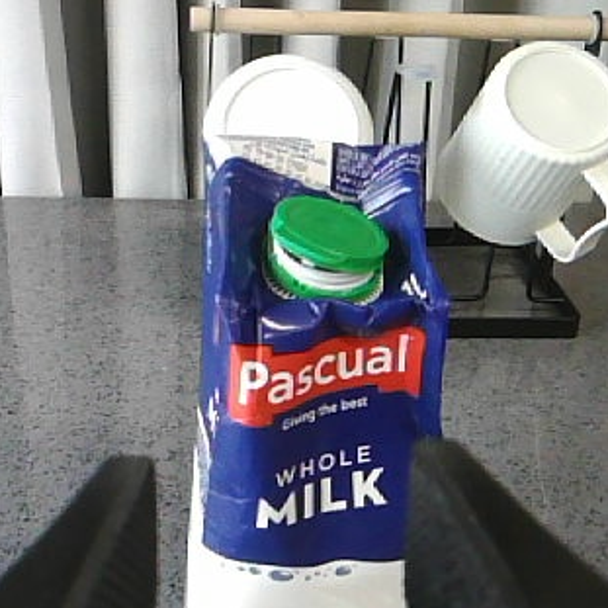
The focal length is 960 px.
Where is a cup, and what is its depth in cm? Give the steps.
Location: (542, 128)
Edge pixels: (496, 243), (607, 68)
Apparent span = √((607 − 496)² + (243 − 68)²) = 207 px
Actual span ≈ 11.6 cm
Depth = focal length × actual span ÷ apparent span = 960 × 11.6 ÷ 207 = 53.8 cm
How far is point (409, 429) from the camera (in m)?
0.245
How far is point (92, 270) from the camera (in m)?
0.619
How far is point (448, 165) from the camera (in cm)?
55.4
